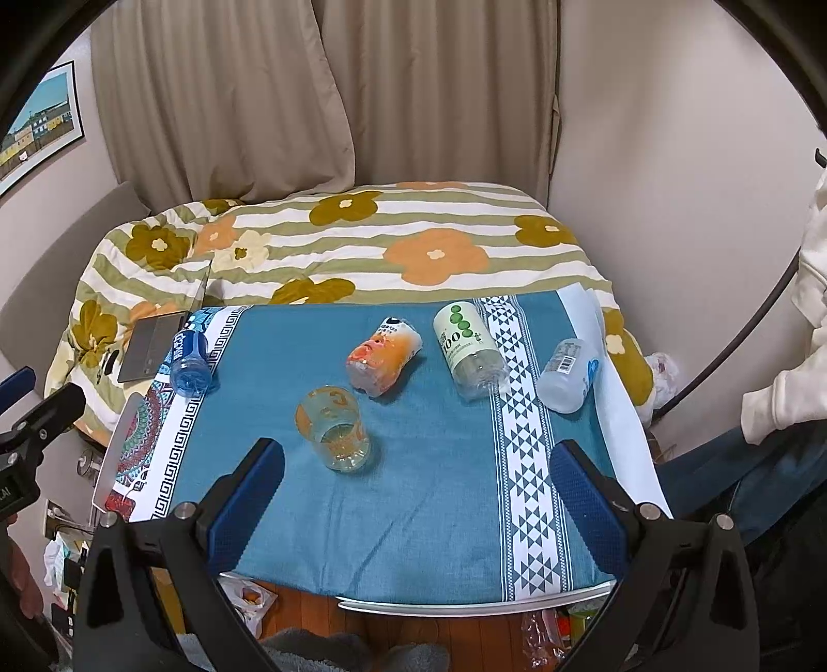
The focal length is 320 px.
Between the blue bottle @ (190, 376) and the cup, the one that comes first in depth is the cup.
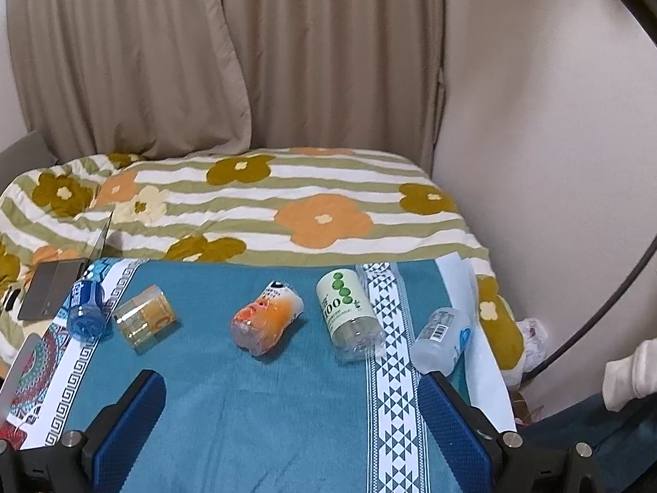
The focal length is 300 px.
Between the flowered quilt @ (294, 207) and the orange cartoon bottle cup @ (259, 325), the one that comes first in depth is the orange cartoon bottle cup.
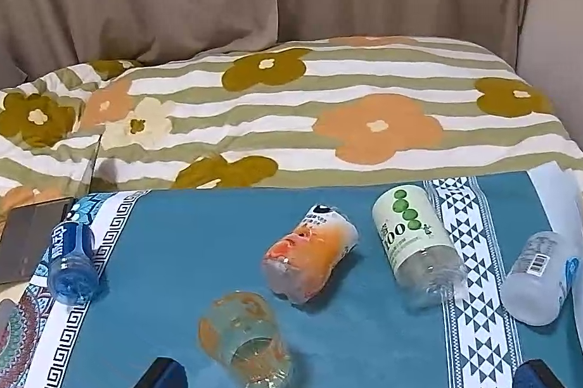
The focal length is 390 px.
Between the green-dotted white bottle @ (428, 268) and the cup, the one that comes first in depth is the cup.
